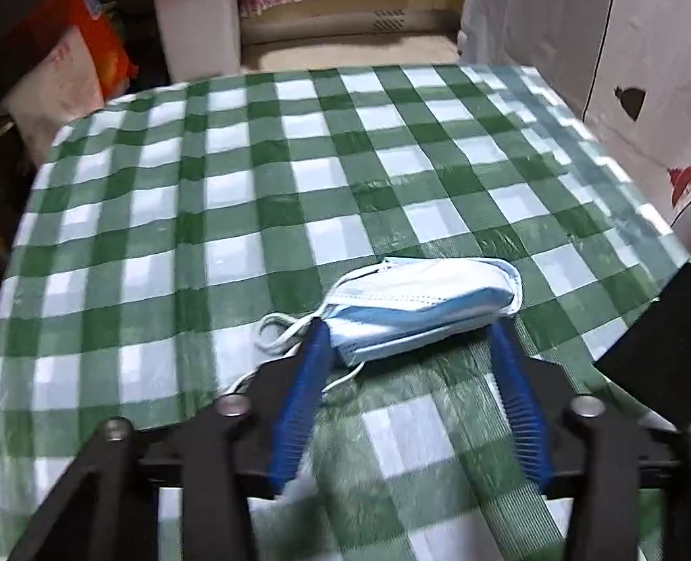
From where the picture was taken, the spot at pixel (390, 258) is about 0.223 m away.
For the spot at pixel (84, 415) versus the spot at pixel (119, 104), the deeper object is the spot at pixel (119, 104).
Given the spot at pixel (565, 212) and the spot at pixel (427, 310), the farther one from the lens is the spot at pixel (565, 212).
Looking at the spot at pixel (305, 375) and the spot at pixel (77, 241), the one further back is the spot at pixel (77, 241).
Straight-line distance, the spot at pixel (119, 104) to the spot at pixel (305, 375): 0.355 m.
